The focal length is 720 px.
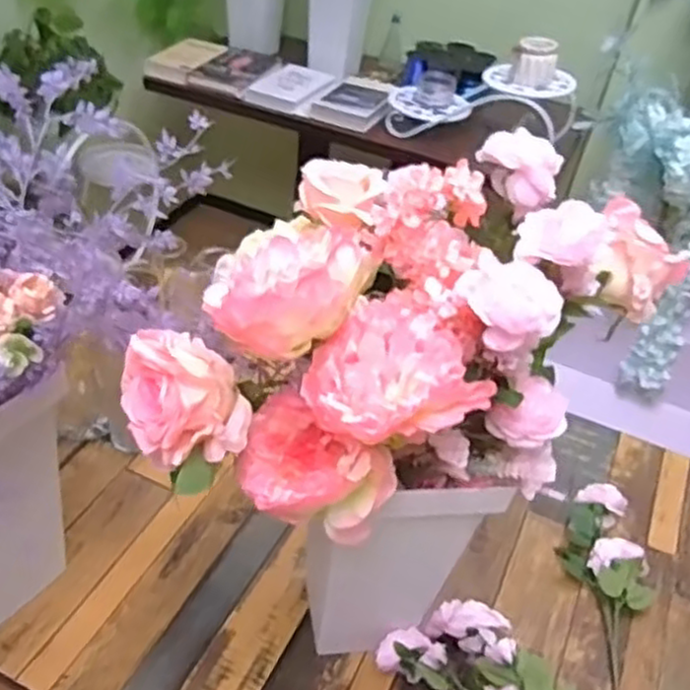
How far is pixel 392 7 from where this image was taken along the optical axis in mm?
2194

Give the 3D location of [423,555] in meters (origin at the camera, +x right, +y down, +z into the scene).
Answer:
(0.087, 0.245, 0.805)

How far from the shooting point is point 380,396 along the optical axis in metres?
0.511

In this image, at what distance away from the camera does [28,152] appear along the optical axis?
0.671m

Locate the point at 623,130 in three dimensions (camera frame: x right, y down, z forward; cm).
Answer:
(60.4, -45.2, 171.3)

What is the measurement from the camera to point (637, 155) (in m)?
1.734

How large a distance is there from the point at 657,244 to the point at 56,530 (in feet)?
2.210

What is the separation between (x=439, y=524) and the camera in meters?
0.802

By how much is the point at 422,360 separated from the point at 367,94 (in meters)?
1.501

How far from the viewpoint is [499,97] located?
1775 millimetres

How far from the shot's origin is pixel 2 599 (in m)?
0.773

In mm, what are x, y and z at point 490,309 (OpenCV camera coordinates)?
(97, -19, 511)

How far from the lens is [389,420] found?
0.494 metres

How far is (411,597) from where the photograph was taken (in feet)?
2.644

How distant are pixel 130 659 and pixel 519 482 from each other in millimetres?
498

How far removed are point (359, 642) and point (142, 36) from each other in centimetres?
194.5

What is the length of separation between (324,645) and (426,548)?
0.167m
